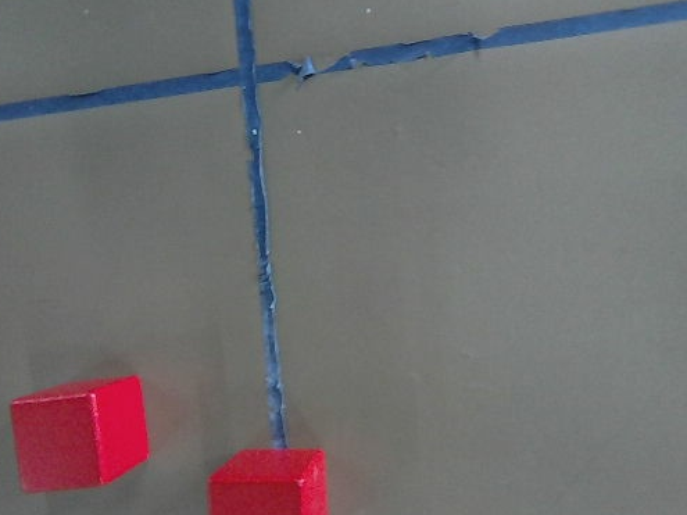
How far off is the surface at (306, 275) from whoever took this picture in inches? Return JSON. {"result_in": 14.1}
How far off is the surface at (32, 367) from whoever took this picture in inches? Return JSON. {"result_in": 15.2}
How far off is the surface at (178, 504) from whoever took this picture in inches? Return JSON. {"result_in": 14.5}
